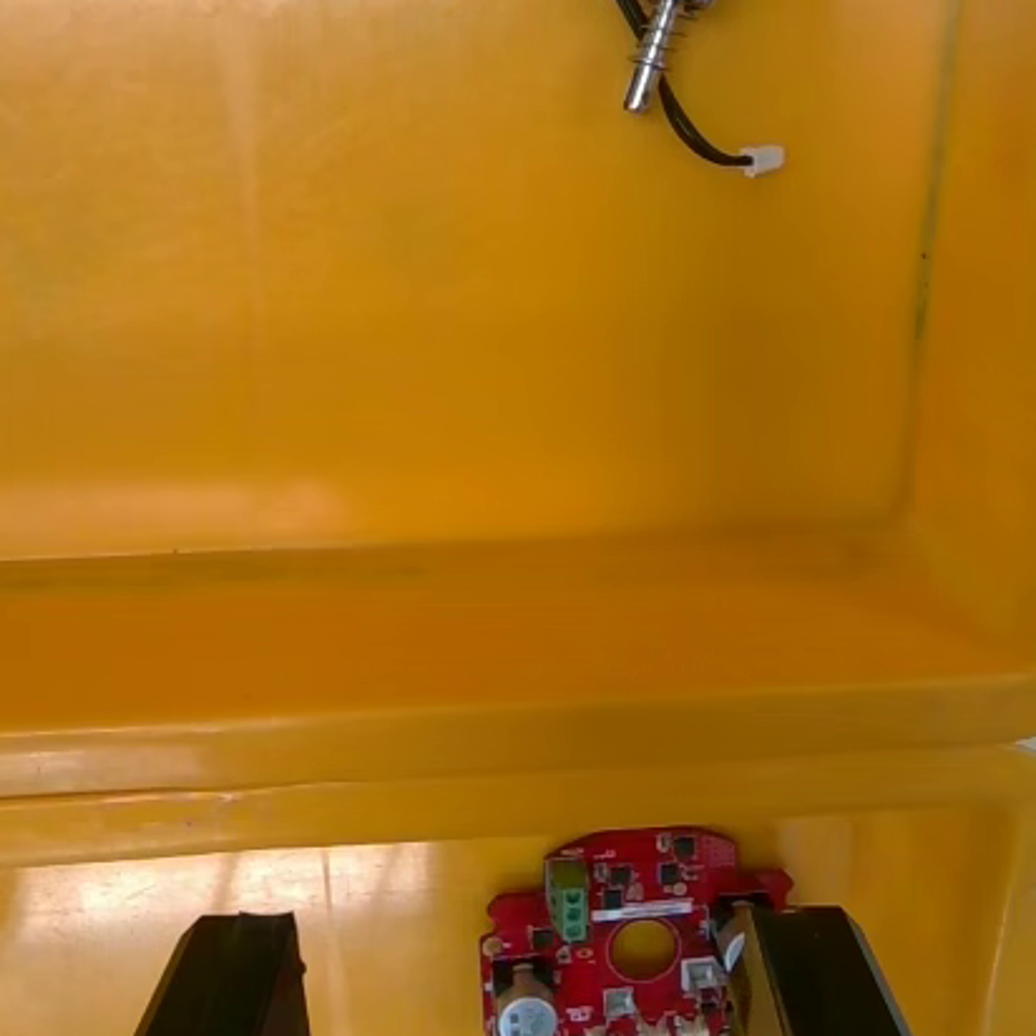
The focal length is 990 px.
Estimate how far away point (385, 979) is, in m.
0.284
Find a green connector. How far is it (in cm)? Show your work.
Pixel: (564, 883)
Opposite edges: (567, 858), (567, 941)
Apparent size = 941 - 858 = 83 px
Actual size ≈ 2.2 cm
Depth = focal length · actual size / apparent size = 990 · 2.2 / 83 = 26.2 cm
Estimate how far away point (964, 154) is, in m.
0.211
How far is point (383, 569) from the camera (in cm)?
23.4
